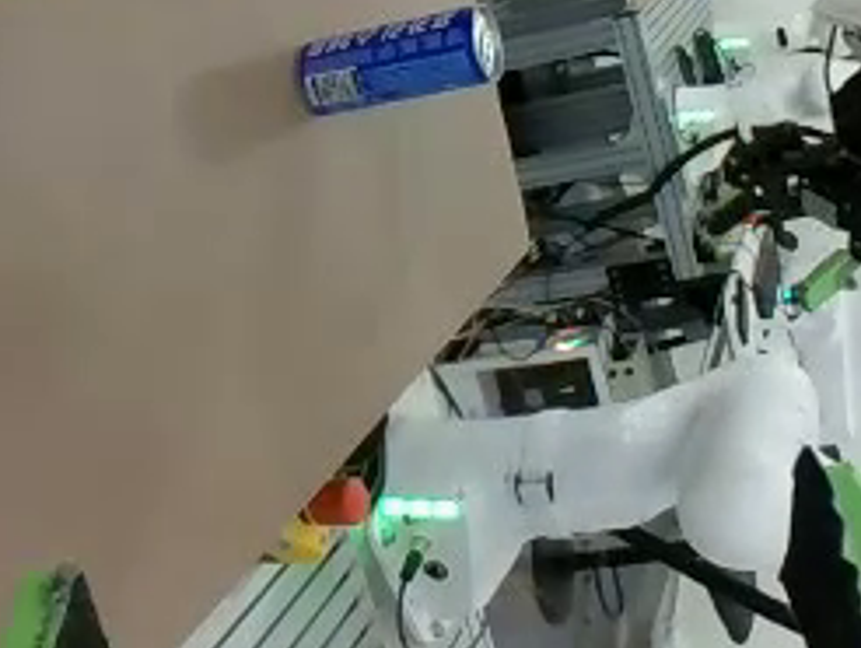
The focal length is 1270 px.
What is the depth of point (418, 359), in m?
0.959
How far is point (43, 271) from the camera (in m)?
0.590
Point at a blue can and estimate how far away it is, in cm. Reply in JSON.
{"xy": [435, 54], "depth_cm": 81.8}
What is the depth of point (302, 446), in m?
0.783
